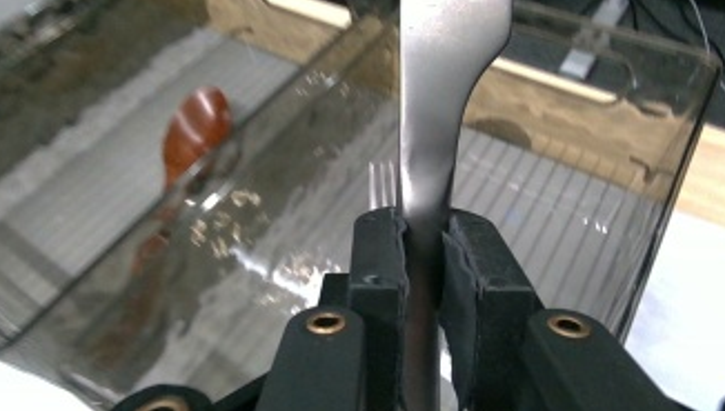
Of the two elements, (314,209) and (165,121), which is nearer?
(314,209)

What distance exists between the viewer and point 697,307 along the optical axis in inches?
8.80

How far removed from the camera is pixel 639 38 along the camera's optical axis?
229mm

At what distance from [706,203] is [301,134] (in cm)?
23.6

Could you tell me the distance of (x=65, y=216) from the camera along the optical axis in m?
0.292

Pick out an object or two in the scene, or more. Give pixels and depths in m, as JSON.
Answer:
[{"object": "bin wall", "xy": [590, 167], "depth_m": 0.279}, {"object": "flat metal utensil handle", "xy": [450, 54], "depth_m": 0.090}]

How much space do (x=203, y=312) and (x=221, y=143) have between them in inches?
3.60

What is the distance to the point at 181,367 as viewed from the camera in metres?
0.231

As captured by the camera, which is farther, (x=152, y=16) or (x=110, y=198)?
(x=152, y=16)

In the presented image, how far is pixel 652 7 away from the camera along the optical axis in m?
1.345

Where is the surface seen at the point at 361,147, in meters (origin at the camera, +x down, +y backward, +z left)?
(-0.035, -0.297, 0.000)

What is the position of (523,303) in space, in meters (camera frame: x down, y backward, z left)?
(0.015, -0.073, -0.025)

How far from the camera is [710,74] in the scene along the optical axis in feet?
0.727

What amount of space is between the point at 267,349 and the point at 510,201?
0.498 ft

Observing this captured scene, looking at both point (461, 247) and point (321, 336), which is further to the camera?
point (461, 247)

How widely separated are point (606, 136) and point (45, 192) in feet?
1.125

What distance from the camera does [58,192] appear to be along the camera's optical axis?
0.998ft

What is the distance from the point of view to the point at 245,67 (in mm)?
360
